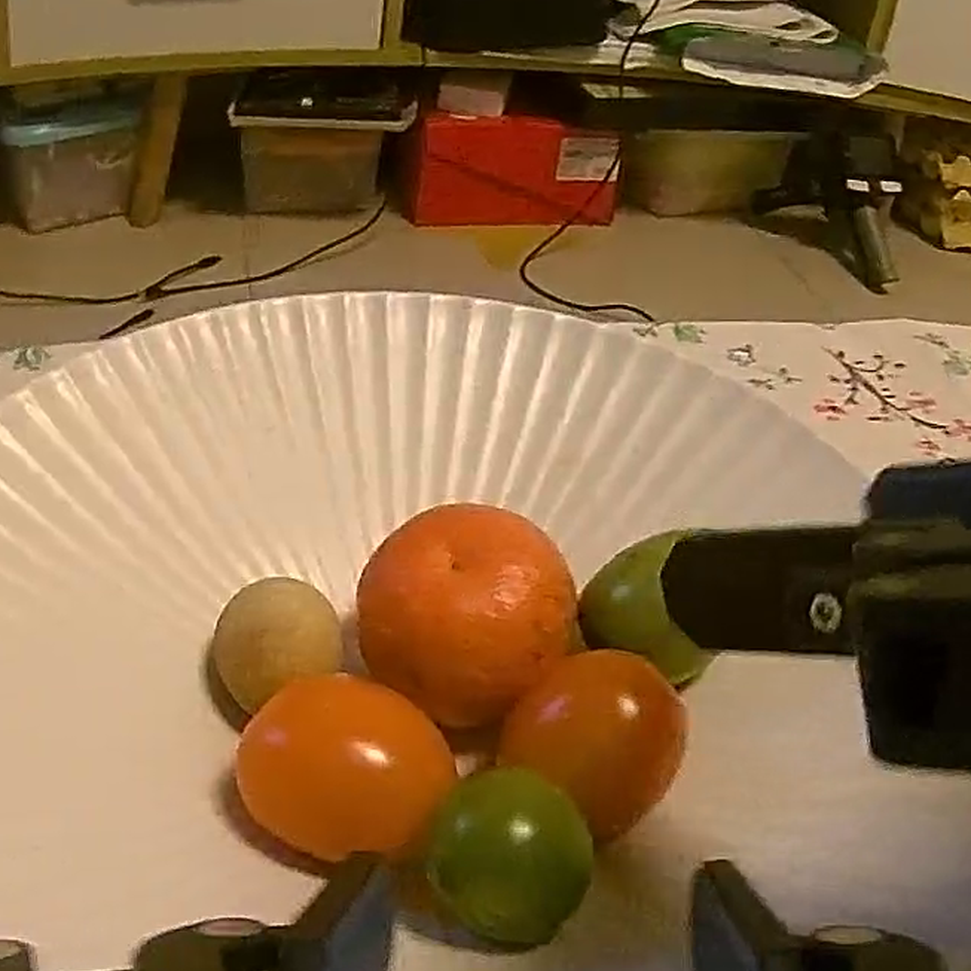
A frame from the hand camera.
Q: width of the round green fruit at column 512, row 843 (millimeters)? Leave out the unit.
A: 25
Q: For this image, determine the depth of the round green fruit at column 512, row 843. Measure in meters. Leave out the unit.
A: 0.162
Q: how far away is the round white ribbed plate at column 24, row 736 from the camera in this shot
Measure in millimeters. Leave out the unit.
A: 173
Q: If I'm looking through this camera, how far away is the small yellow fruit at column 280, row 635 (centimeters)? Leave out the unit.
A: 19.4
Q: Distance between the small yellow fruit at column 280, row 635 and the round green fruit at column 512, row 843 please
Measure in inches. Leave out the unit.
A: 2.4
